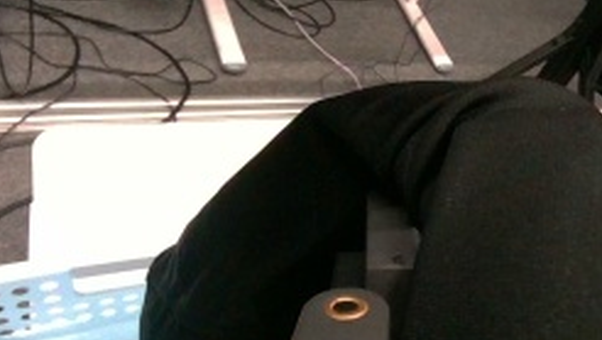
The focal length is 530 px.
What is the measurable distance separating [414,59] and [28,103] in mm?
1143

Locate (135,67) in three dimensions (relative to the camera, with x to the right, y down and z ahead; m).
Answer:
(-0.432, -0.273, 1.521)

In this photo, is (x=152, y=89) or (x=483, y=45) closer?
(x=152, y=89)

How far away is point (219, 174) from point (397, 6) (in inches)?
65.15

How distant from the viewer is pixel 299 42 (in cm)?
173.9

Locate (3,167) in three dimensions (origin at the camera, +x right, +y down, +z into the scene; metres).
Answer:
(-0.631, -0.003, 1.259)

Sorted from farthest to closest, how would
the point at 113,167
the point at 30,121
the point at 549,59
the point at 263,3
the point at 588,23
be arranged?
the point at 263,3 → the point at 549,59 → the point at 588,23 → the point at 30,121 → the point at 113,167

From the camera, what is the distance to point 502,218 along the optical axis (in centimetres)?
7.8

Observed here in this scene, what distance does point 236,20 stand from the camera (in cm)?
173.4

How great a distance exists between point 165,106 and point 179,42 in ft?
0.88

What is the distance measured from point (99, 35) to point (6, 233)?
643mm

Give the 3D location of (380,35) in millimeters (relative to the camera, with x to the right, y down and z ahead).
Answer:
(283, -471, 1861)

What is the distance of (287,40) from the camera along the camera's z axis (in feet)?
5.69

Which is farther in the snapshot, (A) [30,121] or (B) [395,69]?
(B) [395,69]

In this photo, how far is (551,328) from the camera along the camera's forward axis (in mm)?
63

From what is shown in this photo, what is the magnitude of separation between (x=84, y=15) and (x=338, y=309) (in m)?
1.70

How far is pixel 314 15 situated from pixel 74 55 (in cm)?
75.4

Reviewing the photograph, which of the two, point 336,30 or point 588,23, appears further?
point 336,30

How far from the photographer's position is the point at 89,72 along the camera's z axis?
147.8cm

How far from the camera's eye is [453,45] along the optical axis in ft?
6.34

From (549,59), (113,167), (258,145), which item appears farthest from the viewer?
(549,59)

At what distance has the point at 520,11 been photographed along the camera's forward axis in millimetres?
2222

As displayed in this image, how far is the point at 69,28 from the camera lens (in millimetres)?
1563
